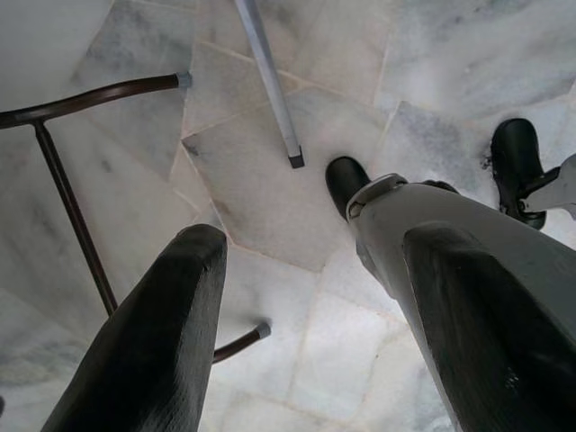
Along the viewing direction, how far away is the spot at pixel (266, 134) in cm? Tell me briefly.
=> Its depth is about 62.5 cm.
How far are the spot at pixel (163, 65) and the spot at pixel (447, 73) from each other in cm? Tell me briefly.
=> Roughly 46.8 cm.
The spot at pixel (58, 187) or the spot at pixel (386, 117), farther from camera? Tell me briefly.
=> That would be the spot at pixel (386, 117).
